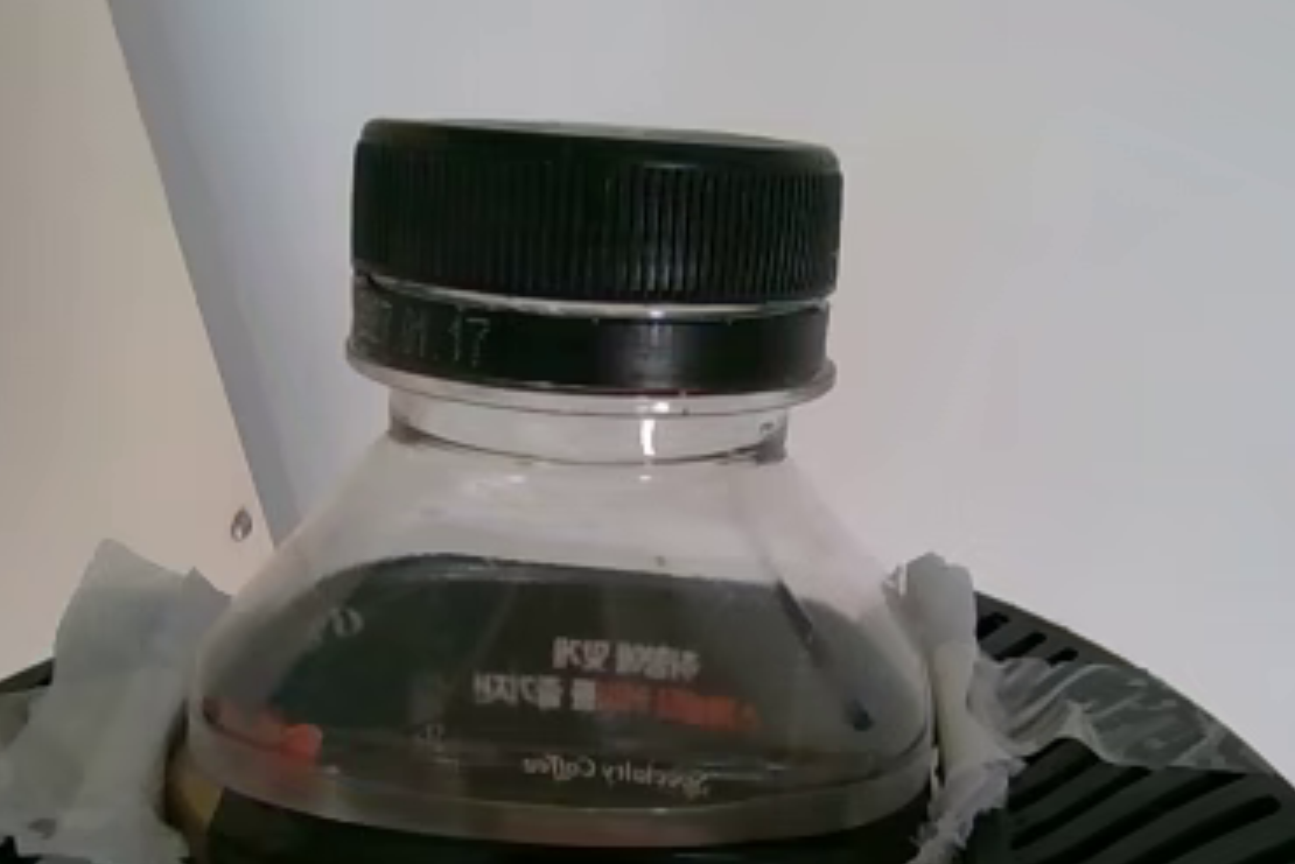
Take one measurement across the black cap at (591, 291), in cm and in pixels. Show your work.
True span ≈ 1.7 cm
Opposite edges: (587, 386), (600, 131)
Span in the image = √((600 - 587)² + (386 - 131)²) = 255 px
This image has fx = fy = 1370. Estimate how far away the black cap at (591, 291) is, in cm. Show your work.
Depth = focal length · true span / span in the image = 1370 · 1.7 / 255 = 9.1 cm
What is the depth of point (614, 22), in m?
0.431
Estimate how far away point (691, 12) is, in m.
0.420
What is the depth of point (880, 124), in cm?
42.8
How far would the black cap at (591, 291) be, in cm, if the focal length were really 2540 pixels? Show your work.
Depth = focal length · true span / span in the image = 2540 · 1.7 / 255 = 16.9 cm
